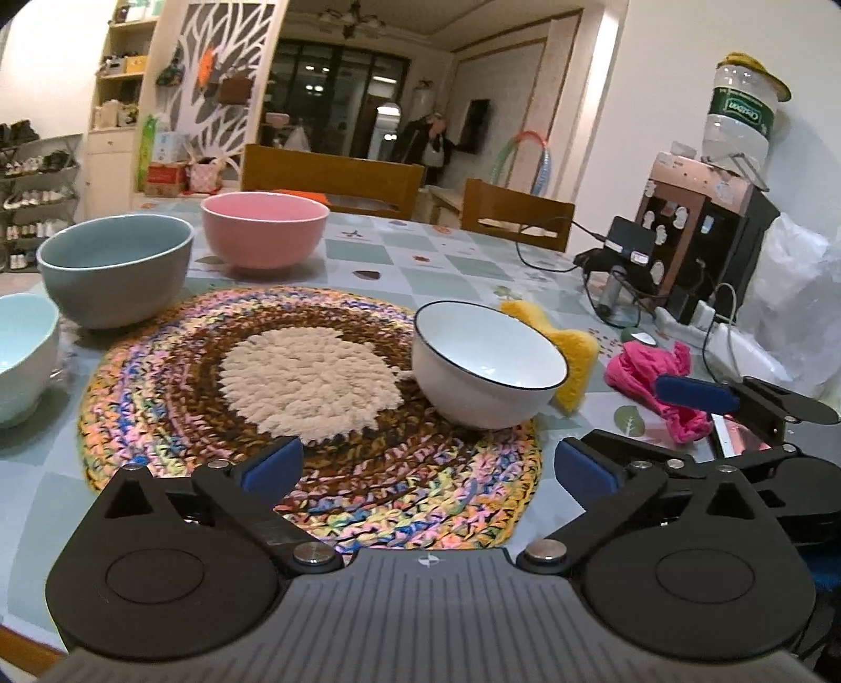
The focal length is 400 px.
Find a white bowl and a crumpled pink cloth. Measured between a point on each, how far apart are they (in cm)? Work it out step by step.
White bowl: at (489, 363), depth ~ 30.4 cm
Crumpled pink cloth: at (642, 376), depth ~ 37.8 cm
Difference in the image plane ~ 18.1 cm
Depth difference = 37.8 - 30.4 = 7.4 cm
Distance = sqrt(difference in the image plane**2 + depth difference**2) = sqrt(18.1**2 + 7.4**2) = 19.6 cm
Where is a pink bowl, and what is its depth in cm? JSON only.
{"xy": [263, 231], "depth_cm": 37.2}
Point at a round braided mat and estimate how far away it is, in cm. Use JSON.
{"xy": [174, 368], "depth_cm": 24.5}
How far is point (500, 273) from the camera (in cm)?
66.5
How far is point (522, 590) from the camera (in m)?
0.049
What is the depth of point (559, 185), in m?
2.656
